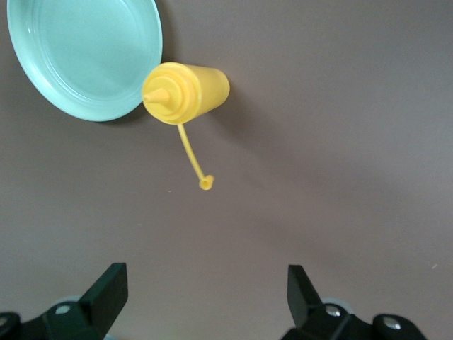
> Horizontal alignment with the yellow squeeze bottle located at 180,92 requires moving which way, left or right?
Left
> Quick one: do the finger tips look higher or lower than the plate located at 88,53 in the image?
Lower
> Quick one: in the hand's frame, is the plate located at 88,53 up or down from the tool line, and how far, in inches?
Up: 7.4 inches
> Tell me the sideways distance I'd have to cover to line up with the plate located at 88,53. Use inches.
Left: 6.5 inches
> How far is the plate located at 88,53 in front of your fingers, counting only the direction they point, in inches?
8.3 inches
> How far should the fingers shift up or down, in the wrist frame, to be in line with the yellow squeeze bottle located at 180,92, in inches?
Up: 4.4 inches
